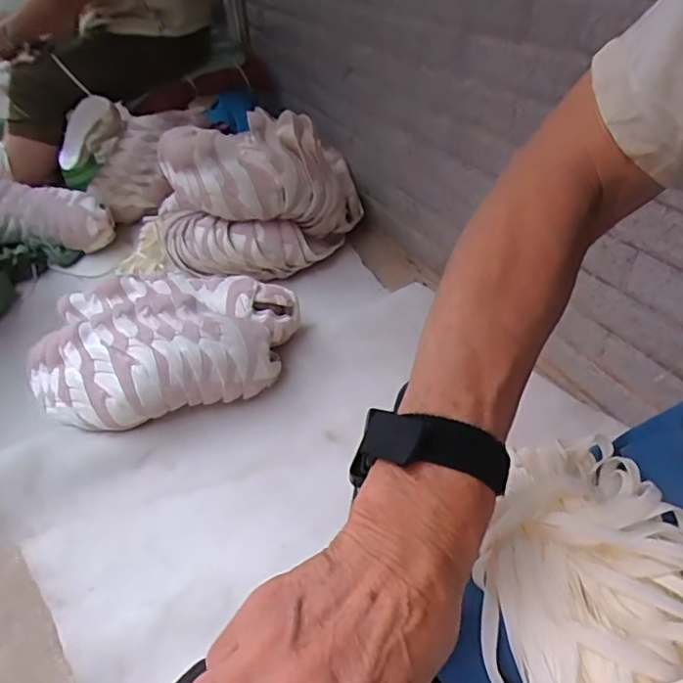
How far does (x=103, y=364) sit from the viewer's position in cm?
84.8

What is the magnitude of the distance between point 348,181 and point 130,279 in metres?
0.574

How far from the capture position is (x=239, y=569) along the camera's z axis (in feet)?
2.275

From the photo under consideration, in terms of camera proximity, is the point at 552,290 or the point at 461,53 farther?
the point at 461,53

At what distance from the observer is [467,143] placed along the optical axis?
86.5cm

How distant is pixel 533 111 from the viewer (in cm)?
78.3

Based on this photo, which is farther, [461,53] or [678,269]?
[461,53]

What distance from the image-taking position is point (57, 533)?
0.783m

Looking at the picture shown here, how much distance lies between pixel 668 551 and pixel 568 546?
46 millimetres

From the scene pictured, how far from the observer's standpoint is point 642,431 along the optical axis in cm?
35.4

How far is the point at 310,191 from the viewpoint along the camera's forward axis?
3.712ft

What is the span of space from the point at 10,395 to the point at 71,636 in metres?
0.559

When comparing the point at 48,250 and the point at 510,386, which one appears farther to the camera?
the point at 48,250

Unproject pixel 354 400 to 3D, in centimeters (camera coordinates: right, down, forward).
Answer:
(2.2, 9.9, 91.0)

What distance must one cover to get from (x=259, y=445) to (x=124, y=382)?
22.8 centimetres

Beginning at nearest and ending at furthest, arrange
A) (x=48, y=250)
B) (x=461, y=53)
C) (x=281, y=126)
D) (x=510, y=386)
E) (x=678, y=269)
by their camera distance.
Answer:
(x=510, y=386) < (x=678, y=269) < (x=461, y=53) < (x=281, y=126) < (x=48, y=250)

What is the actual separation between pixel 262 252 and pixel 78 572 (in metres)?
0.690

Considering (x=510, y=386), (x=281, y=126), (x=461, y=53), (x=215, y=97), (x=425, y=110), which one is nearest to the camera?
(x=510, y=386)

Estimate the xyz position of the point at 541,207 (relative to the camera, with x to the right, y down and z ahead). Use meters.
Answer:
(0.097, -0.065, 0.264)

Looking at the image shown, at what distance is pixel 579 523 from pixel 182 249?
108.5 centimetres

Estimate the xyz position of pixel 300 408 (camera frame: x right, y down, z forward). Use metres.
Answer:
(-0.067, 0.110, 0.896)

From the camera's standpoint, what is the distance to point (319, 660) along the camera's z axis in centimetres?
19.1

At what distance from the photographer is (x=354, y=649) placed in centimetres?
19.5
